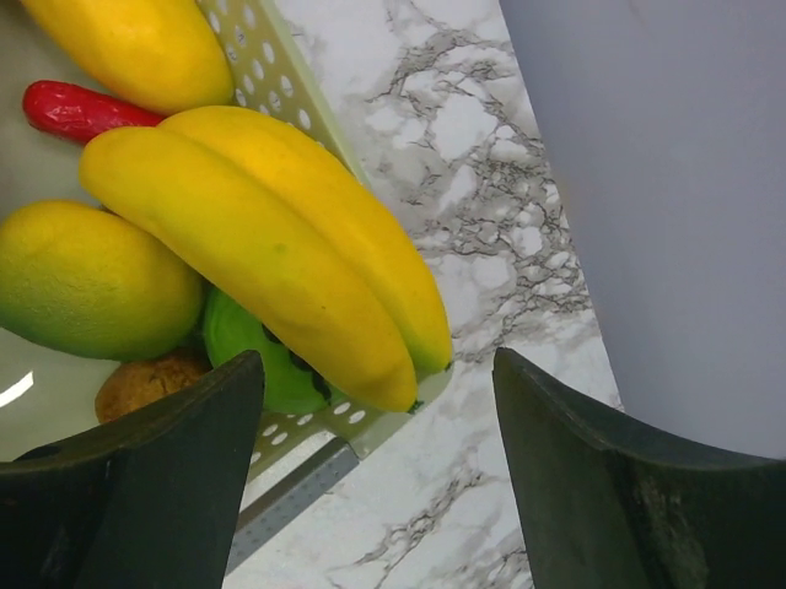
1. Locate the basket with one point. Format: JSON
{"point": [281, 74]}
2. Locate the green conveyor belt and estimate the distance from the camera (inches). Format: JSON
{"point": null, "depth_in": null}
